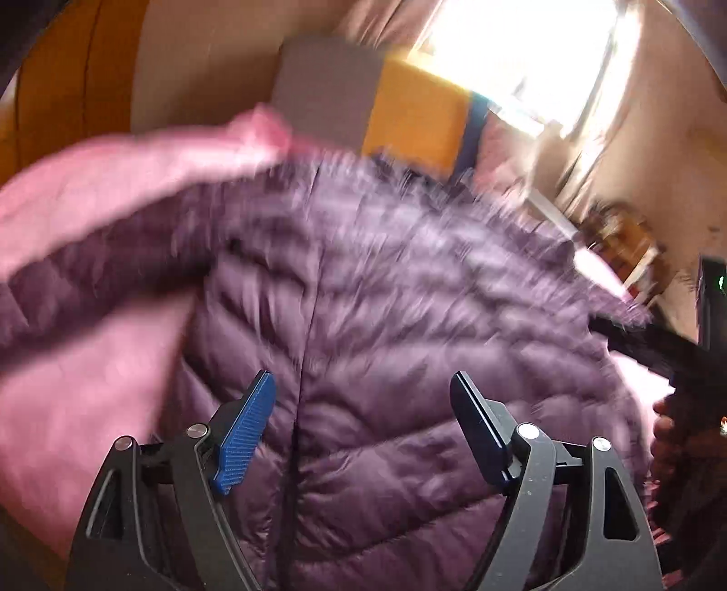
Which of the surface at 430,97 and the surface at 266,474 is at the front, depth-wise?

the surface at 266,474

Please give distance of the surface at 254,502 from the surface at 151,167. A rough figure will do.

0.49 m

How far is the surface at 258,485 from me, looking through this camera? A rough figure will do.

0.10 m

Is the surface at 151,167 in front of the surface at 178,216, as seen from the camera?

no

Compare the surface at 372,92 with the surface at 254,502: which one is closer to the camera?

the surface at 254,502

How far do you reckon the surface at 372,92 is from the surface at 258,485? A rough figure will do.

1.13 m

